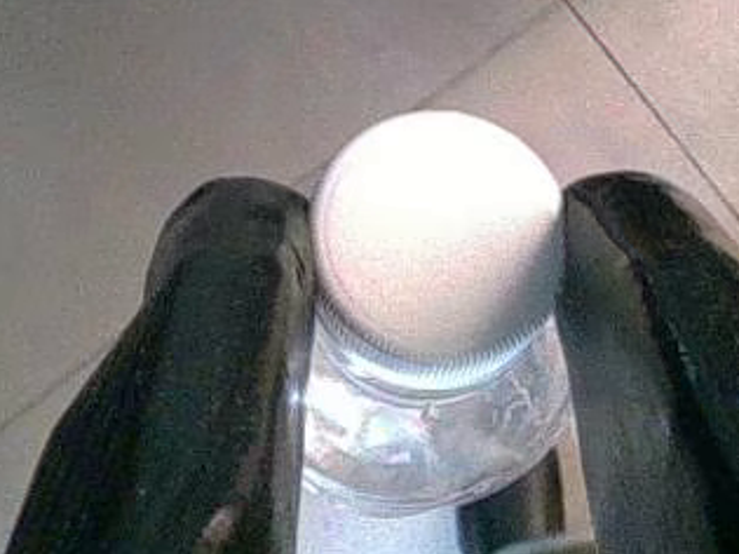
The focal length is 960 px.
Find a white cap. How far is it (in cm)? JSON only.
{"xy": [437, 210], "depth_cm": 9.4}
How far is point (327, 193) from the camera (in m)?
0.095
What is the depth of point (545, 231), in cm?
9.6
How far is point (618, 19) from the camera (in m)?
0.673
